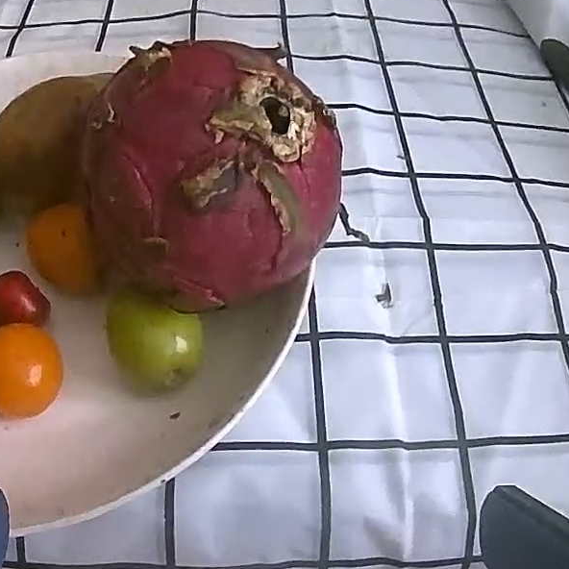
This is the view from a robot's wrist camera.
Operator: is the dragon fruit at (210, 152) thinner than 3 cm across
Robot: no
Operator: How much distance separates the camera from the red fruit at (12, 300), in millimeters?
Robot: It's 220 mm away.
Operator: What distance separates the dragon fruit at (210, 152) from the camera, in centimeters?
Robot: Roughly 17 cm.
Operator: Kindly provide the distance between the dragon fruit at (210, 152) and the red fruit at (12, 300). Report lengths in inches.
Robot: Estimated: 4 in.
